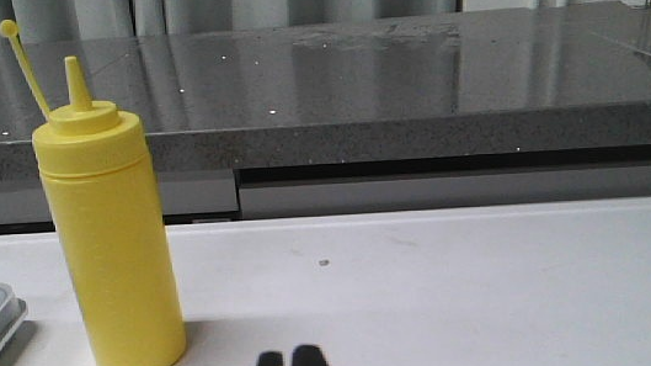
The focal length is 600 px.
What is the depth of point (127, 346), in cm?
38.3
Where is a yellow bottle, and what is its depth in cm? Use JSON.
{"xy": [91, 149], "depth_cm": 32.7}
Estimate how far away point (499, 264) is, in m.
0.490
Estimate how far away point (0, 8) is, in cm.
112.8
